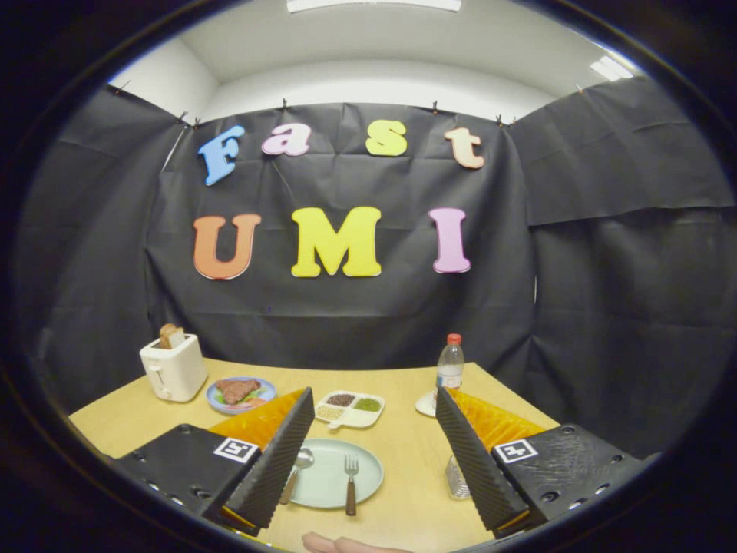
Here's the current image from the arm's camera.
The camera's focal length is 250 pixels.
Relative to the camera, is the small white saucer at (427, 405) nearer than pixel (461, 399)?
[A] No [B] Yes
[A]

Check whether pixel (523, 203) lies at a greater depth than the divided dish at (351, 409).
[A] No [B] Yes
[B]

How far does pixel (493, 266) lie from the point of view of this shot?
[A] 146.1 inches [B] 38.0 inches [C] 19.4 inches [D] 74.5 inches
[B]

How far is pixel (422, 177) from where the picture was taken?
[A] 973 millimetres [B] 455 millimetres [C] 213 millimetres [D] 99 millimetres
[A]

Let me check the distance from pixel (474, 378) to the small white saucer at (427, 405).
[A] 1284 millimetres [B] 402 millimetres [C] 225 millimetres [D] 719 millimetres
[C]

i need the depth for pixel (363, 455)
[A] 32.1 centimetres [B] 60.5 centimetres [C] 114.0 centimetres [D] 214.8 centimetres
[A]

